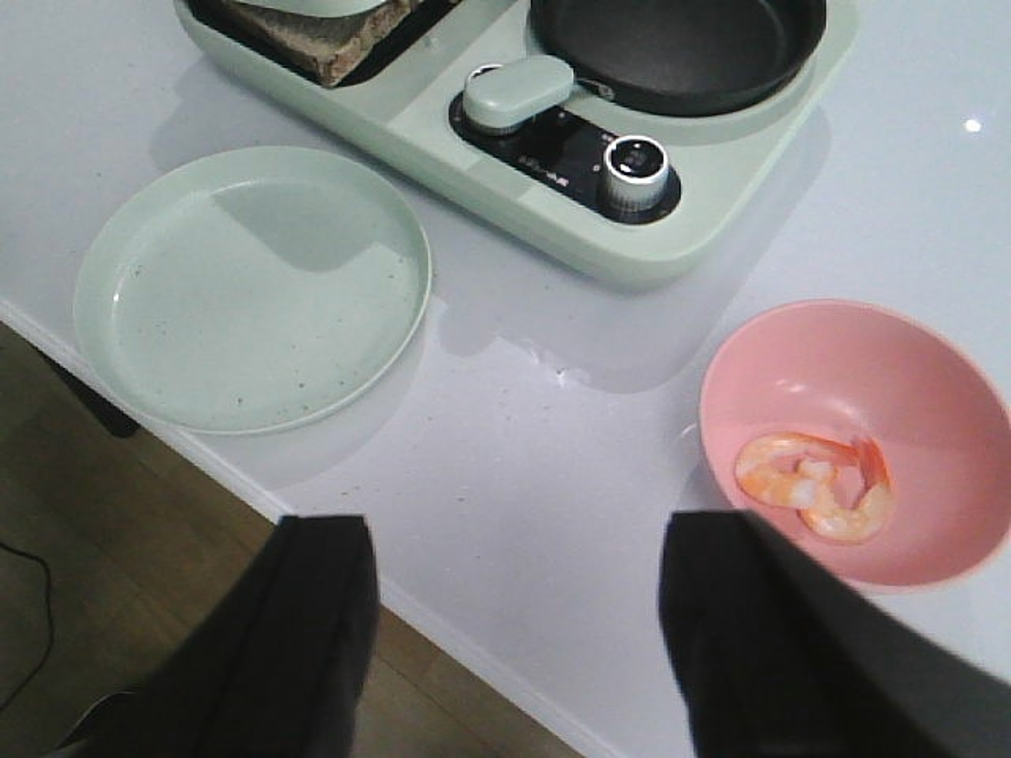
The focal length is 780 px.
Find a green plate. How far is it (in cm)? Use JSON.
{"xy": [250, 292], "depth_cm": 42.8}
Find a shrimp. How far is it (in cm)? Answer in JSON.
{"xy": [787, 469], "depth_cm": 37.0}
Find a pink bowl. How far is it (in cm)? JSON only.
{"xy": [838, 370], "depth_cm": 38.2}
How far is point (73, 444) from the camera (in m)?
1.242
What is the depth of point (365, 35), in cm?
42.1
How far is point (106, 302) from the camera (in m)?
0.421
